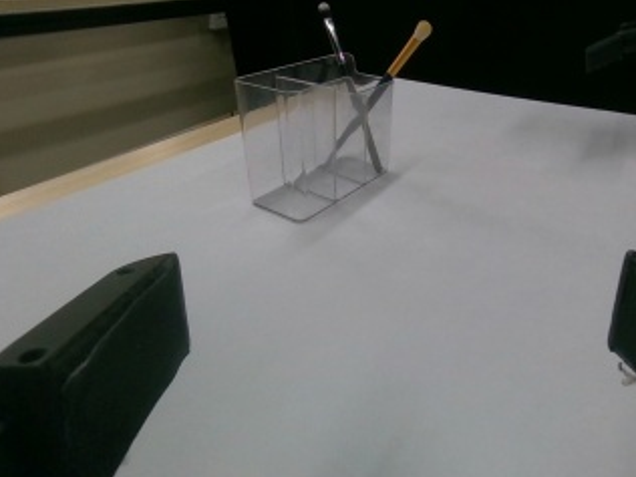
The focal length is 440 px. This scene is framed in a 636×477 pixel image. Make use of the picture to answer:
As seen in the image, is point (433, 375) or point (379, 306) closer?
point (433, 375)

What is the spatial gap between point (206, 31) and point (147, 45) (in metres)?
0.255

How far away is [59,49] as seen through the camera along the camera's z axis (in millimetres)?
1348

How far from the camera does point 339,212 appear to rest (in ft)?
1.155

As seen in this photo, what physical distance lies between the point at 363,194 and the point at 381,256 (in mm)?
92

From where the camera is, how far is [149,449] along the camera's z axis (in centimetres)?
18.8

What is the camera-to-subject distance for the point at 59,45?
1.344 m

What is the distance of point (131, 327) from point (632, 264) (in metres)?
0.095

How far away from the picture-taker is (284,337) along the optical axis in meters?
0.239

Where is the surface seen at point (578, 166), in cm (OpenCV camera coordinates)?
(25.9, -7.2, 41.1)

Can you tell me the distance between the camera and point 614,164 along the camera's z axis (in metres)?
0.412

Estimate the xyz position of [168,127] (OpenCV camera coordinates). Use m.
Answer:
(-0.567, -0.423, 1.712)

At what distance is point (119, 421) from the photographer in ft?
0.230

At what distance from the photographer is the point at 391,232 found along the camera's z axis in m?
0.324

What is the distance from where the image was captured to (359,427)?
0.190 m

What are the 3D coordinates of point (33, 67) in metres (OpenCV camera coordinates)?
(-0.814, -0.492, 1.313)

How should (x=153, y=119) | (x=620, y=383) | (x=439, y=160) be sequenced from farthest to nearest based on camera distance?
(x=153, y=119) > (x=439, y=160) > (x=620, y=383)

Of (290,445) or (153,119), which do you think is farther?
(153,119)

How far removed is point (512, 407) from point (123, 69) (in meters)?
1.643

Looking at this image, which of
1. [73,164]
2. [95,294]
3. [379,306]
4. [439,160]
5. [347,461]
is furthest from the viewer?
[73,164]

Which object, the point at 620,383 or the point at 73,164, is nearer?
the point at 620,383

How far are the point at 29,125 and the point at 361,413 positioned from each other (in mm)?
1503

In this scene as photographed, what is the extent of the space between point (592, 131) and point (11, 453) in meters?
0.587
